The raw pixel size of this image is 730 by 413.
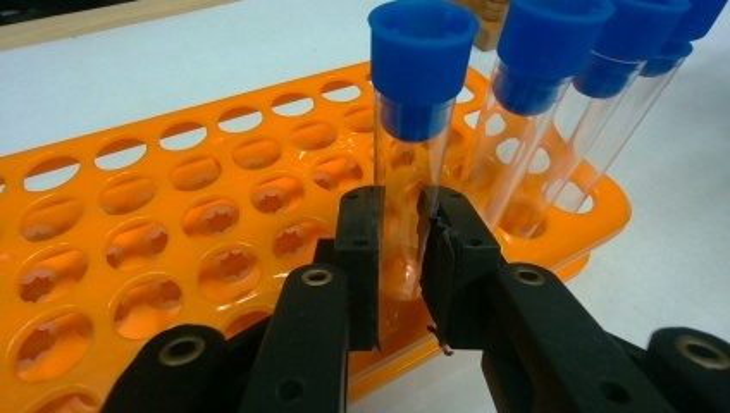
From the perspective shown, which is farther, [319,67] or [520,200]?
[319,67]

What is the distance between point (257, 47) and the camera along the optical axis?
0.920ft

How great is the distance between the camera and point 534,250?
115 millimetres

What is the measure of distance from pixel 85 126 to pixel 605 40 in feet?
0.85

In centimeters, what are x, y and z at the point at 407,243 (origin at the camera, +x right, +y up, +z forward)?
(0.9, -0.8, 8.0)

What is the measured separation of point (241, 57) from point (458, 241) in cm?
25.3

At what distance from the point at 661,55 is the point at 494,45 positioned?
0.728 ft

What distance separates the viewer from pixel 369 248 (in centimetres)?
7.3

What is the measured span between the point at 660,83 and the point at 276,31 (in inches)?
10.71

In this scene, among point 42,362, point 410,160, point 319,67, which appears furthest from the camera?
point 319,67

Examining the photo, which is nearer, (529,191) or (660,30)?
(660,30)

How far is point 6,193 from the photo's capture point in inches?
4.93

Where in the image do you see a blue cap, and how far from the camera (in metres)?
(414, 129), 0.059 metres

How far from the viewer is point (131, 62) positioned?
0.27 m

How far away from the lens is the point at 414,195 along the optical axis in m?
0.07

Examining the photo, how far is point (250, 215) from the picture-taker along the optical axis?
121 millimetres

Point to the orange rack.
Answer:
(171, 214)

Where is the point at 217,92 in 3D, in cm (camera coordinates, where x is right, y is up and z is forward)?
(-9.7, 7.6, 24.5)

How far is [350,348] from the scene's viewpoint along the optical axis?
0.272 ft
